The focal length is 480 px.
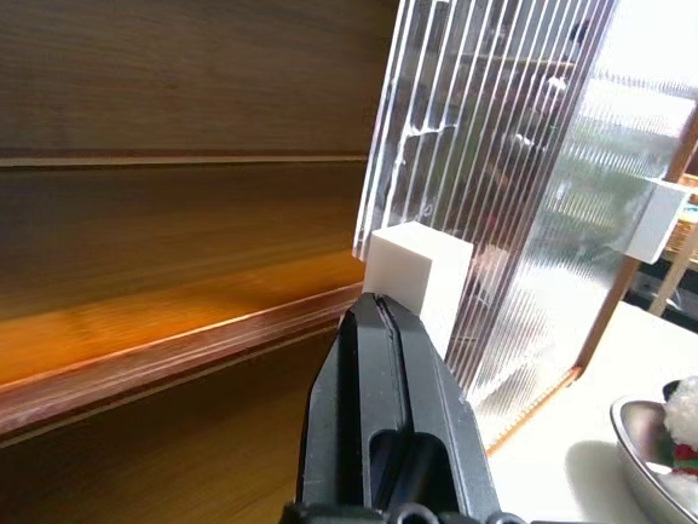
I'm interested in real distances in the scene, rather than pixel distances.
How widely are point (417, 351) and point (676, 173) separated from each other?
12.03 inches

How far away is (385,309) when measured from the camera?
102mm

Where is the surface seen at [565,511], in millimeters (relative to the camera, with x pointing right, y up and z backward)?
(143, -165, -309)

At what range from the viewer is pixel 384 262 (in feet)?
0.365

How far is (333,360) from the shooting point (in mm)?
83

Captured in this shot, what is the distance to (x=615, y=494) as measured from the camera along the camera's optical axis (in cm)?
32.5

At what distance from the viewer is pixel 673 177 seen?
306 millimetres

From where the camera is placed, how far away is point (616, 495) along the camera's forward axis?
0.325 metres

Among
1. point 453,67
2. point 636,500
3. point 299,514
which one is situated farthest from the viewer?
point 636,500

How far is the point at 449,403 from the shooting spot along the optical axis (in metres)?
0.074

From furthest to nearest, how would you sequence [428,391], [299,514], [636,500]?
[636,500] → [428,391] → [299,514]

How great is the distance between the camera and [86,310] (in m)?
0.178

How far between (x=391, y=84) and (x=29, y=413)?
0.137 meters

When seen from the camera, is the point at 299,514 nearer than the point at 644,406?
Yes

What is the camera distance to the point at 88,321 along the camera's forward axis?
172 millimetres

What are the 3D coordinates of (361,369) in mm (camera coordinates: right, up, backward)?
(2, -17, -76)

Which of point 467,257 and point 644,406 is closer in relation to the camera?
point 467,257

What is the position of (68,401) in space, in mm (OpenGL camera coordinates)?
(-87, -43, -143)

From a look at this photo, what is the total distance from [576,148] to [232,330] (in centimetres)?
14.2

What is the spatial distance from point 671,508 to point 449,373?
305 millimetres

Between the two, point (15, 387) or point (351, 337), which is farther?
point (15, 387)

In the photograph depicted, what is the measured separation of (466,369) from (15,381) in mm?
148
